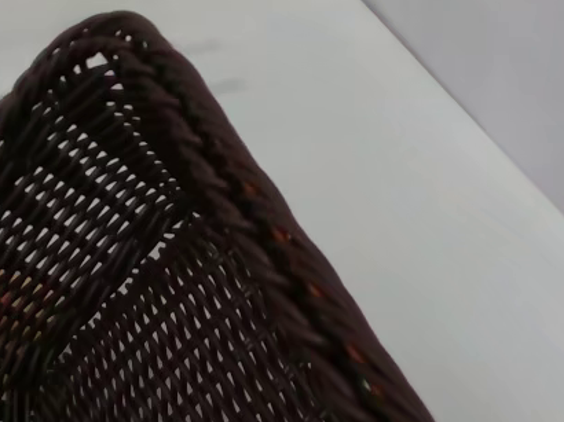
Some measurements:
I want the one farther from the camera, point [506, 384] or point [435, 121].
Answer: point [435, 121]
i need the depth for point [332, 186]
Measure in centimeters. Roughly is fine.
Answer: about 57cm
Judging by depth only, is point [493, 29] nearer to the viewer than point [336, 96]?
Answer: yes
